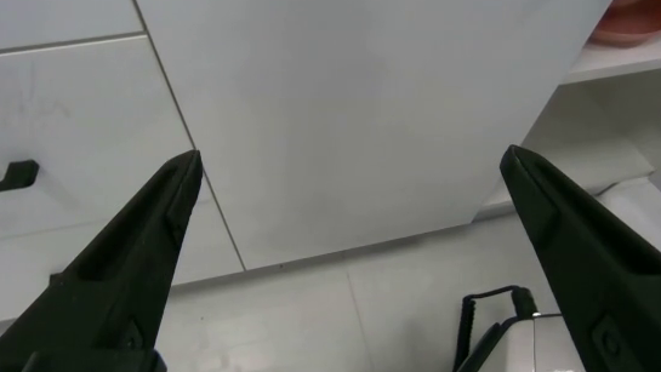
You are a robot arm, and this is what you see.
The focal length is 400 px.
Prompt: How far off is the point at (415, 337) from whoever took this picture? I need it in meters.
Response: It's roughly 0.66 meters from the lens.

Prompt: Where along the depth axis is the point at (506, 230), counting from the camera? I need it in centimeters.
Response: The point at (506, 230) sits about 78 centimeters away.

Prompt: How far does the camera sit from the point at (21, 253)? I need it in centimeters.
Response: 42 centimeters from the camera.

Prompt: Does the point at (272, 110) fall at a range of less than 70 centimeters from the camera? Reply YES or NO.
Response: YES

